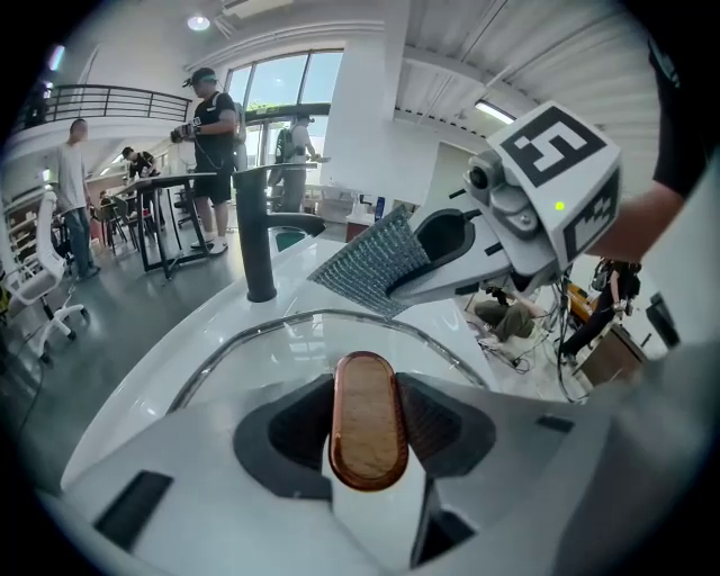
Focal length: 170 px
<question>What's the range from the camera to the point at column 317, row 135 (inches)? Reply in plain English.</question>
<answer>That's 106.5 inches.</answer>
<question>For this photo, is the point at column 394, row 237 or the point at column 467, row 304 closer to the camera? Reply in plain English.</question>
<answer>The point at column 394, row 237 is closest.</answer>
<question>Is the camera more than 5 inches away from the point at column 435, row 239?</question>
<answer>yep</answer>
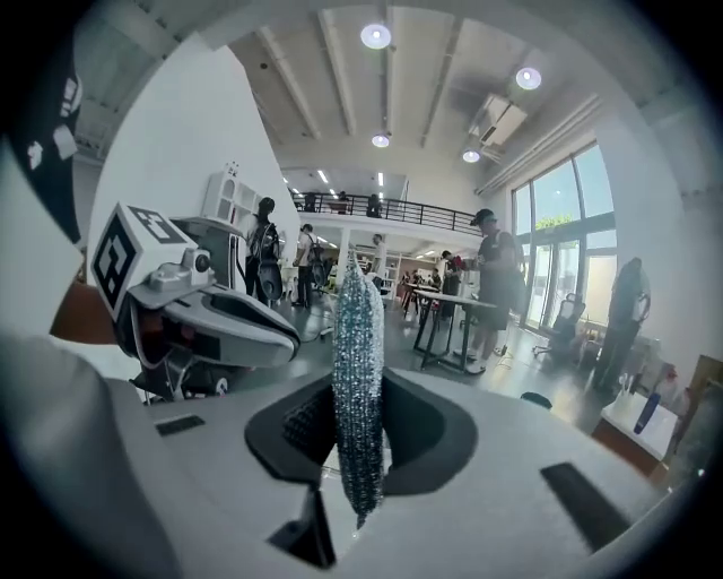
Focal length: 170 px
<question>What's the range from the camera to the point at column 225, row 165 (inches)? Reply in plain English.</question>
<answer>That's 61.7 inches.</answer>
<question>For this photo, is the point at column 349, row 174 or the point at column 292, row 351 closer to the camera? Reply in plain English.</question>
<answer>The point at column 292, row 351 is closest.</answer>
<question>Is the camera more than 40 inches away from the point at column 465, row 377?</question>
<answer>yep</answer>
